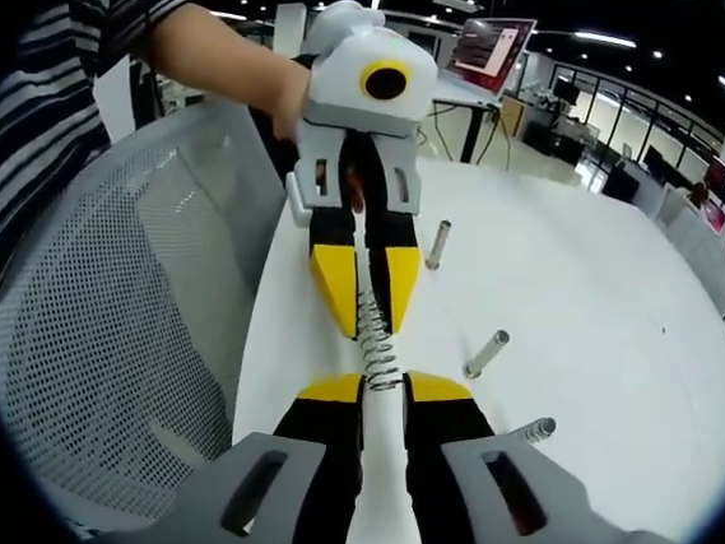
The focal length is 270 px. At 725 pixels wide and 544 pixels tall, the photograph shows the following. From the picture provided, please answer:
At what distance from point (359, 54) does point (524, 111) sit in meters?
5.038

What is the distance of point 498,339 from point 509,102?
5.041 meters

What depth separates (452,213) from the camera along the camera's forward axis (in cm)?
38.3

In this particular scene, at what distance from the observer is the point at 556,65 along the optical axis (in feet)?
10.427

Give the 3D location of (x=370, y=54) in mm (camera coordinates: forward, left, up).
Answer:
(103, -2, 108)

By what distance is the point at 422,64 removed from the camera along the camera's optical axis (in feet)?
0.355

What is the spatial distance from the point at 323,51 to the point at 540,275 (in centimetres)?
34.3

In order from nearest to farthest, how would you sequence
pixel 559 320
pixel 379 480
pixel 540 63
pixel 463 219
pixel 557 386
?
pixel 379 480, pixel 557 386, pixel 559 320, pixel 463 219, pixel 540 63

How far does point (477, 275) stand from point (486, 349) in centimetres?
13.1

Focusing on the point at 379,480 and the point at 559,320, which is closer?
the point at 379,480

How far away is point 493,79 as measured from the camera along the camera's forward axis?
1.462 ft

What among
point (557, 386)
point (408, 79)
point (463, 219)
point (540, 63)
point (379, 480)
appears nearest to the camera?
point (408, 79)

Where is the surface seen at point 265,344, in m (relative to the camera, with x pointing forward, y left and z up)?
(0.212, 0.081, -0.061)

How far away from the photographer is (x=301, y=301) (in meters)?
0.248

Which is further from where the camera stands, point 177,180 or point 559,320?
point 559,320

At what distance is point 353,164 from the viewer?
0.183m

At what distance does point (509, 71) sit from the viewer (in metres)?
0.400

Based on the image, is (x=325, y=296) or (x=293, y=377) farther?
(x=293, y=377)

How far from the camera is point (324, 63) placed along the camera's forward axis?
0.112 metres

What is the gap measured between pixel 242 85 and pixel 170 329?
0.217 m

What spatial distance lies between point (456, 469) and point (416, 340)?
183mm

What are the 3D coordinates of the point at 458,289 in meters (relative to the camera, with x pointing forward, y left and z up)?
(0.273, -0.101, -0.019)

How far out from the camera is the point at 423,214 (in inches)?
14.65
